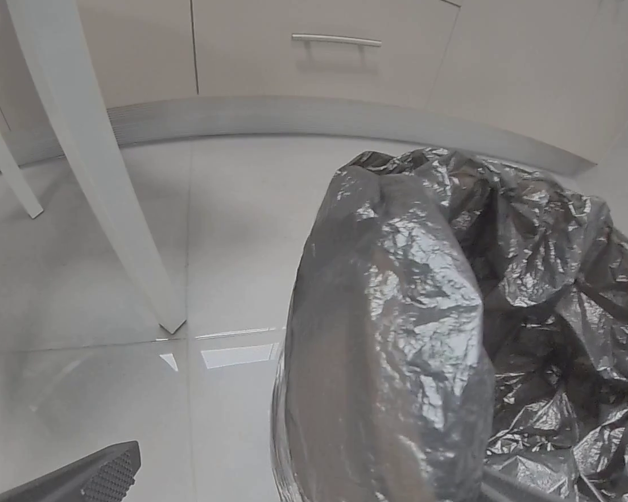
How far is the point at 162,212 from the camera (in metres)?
0.437

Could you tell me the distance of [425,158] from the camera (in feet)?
0.519

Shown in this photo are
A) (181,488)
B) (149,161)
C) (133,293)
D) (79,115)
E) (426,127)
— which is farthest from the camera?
(426,127)

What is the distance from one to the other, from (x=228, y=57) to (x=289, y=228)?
31.8 centimetres

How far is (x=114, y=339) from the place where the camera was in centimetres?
28.4

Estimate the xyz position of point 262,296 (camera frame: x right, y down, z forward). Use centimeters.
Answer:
(-6.4, 5.7, 36.3)

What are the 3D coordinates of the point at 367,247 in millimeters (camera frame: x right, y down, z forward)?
(17, -1, 92)

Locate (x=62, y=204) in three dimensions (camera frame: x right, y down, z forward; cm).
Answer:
(-44.2, -10.4, 41.8)

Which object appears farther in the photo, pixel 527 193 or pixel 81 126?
pixel 527 193

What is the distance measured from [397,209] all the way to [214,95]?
52.6 centimetres

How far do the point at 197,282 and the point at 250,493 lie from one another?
25.7 centimetres

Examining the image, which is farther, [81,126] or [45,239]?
[45,239]

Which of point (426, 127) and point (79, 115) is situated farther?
point (426, 127)

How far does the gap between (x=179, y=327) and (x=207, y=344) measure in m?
0.042

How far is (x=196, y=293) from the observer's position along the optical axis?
34.9cm

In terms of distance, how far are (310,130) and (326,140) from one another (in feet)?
0.138

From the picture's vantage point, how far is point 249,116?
599 millimetres

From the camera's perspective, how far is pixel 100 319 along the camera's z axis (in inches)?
11.66

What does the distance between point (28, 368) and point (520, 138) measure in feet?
3.884

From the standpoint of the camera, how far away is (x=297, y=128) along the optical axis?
65.5 cm

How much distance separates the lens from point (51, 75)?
10.3 cm

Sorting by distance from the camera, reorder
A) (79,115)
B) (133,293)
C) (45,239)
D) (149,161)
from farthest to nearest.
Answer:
(149,161) → (45,239) → (133,293) → (79,115)

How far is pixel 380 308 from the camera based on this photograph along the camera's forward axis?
0.254 ft
